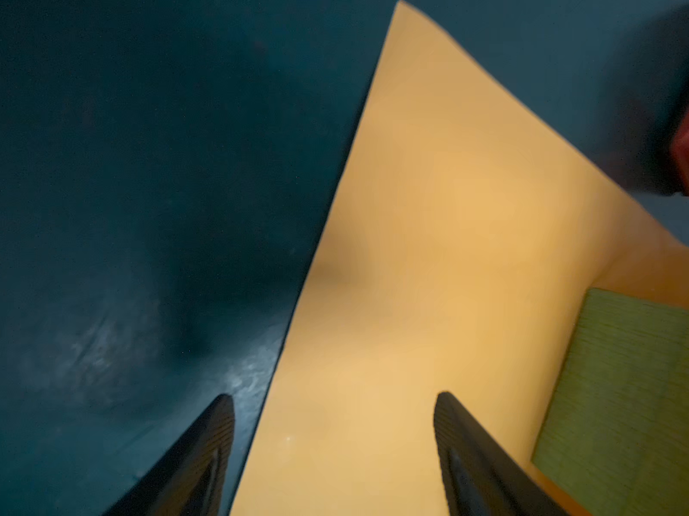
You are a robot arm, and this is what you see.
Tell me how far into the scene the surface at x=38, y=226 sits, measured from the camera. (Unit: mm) Looks like 84 mm.
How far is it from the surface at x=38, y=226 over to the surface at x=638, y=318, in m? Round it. About 0.29 m apart.
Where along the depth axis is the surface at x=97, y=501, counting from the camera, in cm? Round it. Looks like 10 cm.
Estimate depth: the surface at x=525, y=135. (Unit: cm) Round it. The depth is 16 cm.
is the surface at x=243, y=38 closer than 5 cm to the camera No
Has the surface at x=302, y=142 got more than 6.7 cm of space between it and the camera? Yes
